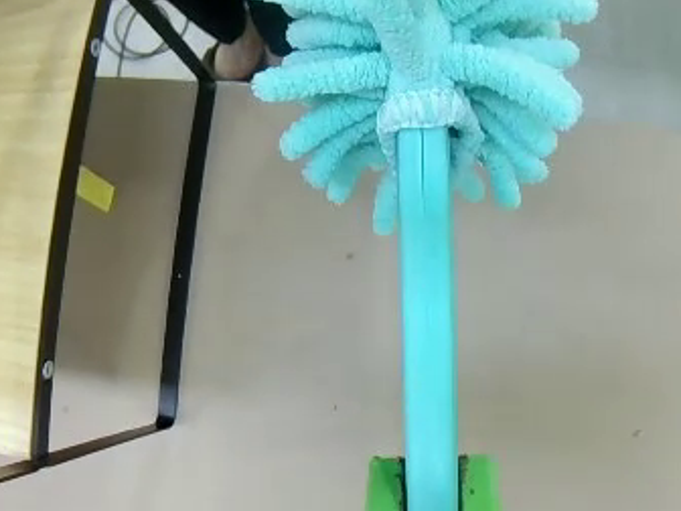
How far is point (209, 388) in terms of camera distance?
43.5 centimetres

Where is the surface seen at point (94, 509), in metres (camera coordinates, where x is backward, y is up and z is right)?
(-0.441, -0.162, -0.160)

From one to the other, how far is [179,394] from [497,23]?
13.96 inches

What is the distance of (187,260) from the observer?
0.448 meters

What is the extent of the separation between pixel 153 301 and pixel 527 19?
1.171 feet

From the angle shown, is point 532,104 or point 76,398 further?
point 76,398

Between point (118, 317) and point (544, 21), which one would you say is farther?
point (118, 317)

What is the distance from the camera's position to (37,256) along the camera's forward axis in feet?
0.949

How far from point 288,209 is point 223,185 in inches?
1.76

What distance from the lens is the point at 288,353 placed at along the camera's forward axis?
42.9 cm

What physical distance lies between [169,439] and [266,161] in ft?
0.590

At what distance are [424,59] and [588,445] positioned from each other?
1.055 feet

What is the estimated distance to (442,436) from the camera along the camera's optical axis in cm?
12.8

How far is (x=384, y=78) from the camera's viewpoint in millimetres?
133

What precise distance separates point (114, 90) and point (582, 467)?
37.6cm

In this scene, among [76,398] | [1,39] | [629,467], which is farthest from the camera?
[76,398]

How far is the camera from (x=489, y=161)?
0.468 feet

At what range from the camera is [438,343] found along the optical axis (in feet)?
0.426

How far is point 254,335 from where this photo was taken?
434mm

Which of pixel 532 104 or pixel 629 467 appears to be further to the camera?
pixel 629 467

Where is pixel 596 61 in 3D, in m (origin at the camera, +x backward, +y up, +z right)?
(-1.261, 0.356, 0.462)

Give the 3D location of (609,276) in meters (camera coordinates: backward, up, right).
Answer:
(-0.399, -0.011, 0.151)

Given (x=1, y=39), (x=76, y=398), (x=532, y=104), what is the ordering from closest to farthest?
(x=532, y=104) < (x=1, y=39) < (x=76, y=398)
